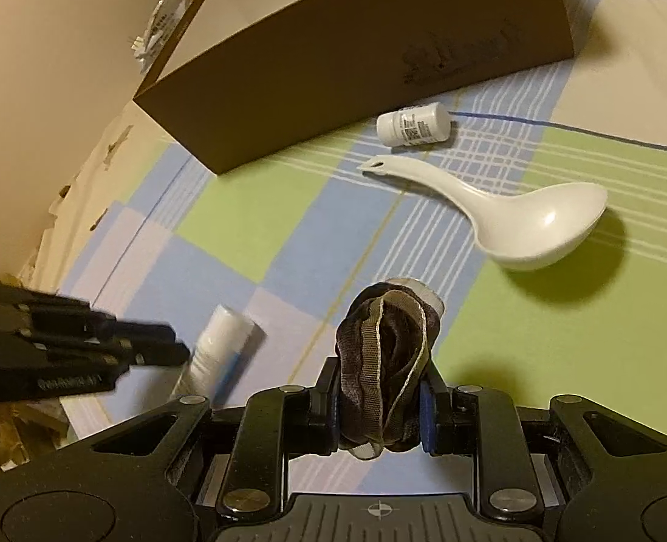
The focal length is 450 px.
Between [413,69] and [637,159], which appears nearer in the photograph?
[637,159]

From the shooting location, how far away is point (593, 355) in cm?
18.5

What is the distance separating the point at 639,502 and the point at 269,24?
31.6 cm

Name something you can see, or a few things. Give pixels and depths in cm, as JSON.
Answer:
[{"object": "dark scrunchie", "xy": [387, 375], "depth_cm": 11.7}, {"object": "brown box", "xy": [356, 41], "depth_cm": 28.2}, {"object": "checked tablecloth", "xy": [654, 326], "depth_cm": 17.4}, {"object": "small white bottle", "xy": [414, 126], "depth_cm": 28.7}, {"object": "white spoon", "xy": [508, 217], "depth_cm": 21.7}]

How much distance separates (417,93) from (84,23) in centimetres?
165.1

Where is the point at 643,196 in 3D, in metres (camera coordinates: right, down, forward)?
(0.170, -0.041, 0.202)

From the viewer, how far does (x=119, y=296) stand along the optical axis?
421 mm

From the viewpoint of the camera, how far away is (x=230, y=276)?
1.128ft

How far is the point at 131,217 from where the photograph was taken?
48.6 cm

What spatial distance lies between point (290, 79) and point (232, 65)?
4.6 centimetres

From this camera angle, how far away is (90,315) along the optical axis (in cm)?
28.1

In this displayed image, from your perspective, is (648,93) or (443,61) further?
(443,61)

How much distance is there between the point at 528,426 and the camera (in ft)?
0.271

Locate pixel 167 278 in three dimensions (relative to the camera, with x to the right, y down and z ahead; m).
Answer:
(-0.151, 0.007, 0.388)

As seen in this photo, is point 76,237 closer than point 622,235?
No

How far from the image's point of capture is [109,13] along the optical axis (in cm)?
137.4

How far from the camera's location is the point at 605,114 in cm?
23.5

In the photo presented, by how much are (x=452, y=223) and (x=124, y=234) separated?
38.0 cm
